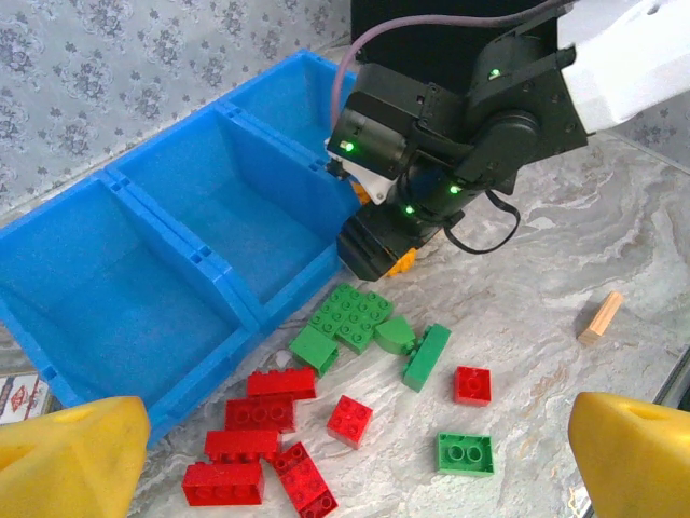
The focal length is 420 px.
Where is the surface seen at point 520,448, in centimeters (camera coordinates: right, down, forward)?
(15.9, 17.7, 39.4)

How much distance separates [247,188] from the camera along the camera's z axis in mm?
576

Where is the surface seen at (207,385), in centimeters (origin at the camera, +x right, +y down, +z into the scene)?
(-13.3, 11.8, 39.3)

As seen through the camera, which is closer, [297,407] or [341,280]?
[297,407]

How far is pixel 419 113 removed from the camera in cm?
28.6

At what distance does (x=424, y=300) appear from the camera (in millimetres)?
482

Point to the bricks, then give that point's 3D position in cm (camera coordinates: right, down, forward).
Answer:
(348, 419), at (-0.1, 14.1, 37.4)

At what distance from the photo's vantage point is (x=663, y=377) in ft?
1.413

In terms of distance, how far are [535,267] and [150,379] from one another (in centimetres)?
44.9

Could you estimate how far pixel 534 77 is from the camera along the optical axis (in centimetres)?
23.0

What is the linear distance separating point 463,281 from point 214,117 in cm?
35.6

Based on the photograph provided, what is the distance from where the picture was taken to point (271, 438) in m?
0.372

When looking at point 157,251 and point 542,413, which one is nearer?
point 542,413

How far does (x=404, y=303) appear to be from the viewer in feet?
1.577

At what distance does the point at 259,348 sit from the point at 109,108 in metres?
0.423

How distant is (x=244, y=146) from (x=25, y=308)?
285 mm

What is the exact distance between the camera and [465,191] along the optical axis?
0.309 m

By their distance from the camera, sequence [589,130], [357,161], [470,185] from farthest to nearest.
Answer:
[357,161] > [470,185] > [589,130]
